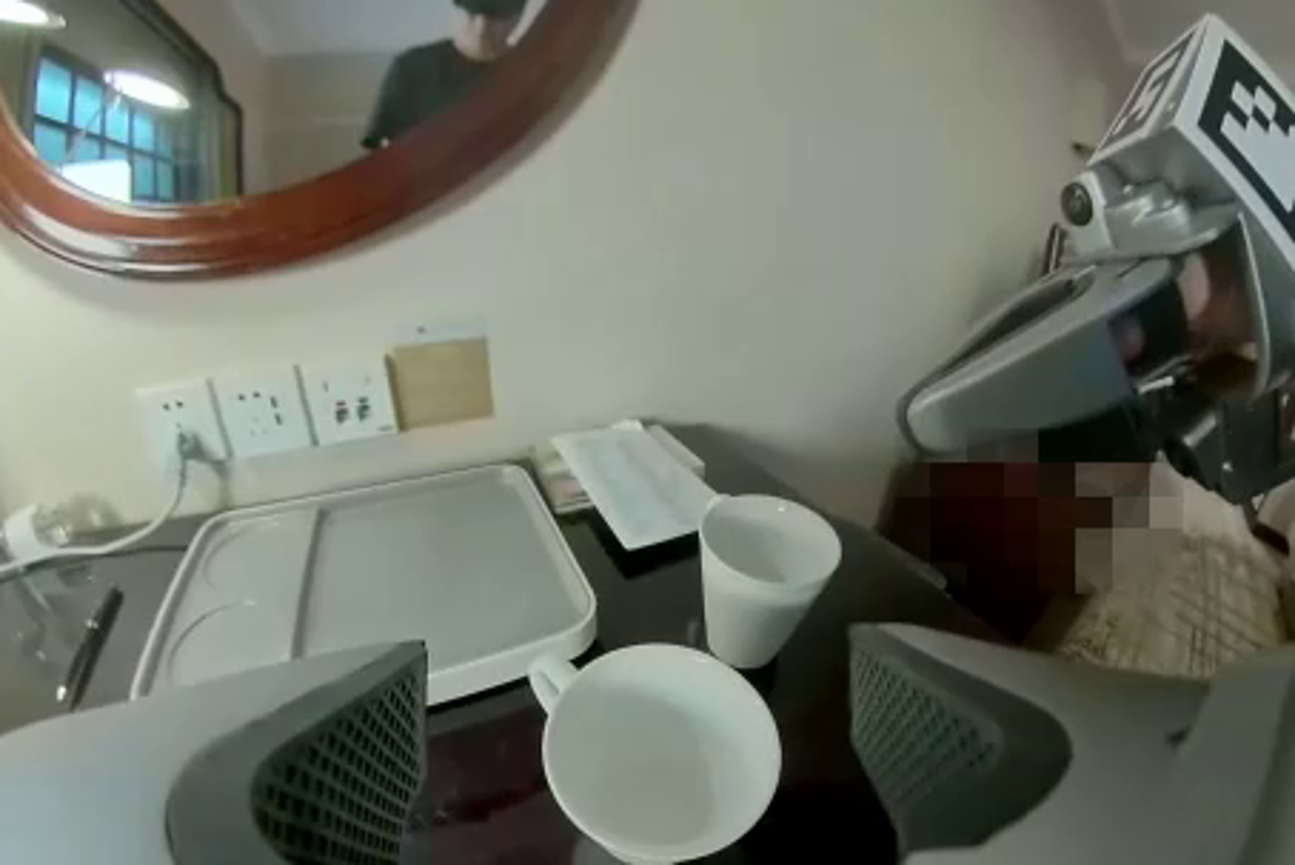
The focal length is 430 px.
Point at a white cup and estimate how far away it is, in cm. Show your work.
Location: (768, 552)
Endpoints: (770, 498), (770, 658)
Size in pixels = 658 - 498 = 160 px
Physical size ≈ 10.5 cm
Distance = focal length * physical size / size in pixels = 430 * 10.5 / 160 = 28.2 cm
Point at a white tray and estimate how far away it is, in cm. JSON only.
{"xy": [463, 563], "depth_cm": 32.0}
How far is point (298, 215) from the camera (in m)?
0.304
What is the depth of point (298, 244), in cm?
31.2
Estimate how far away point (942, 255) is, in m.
0.801
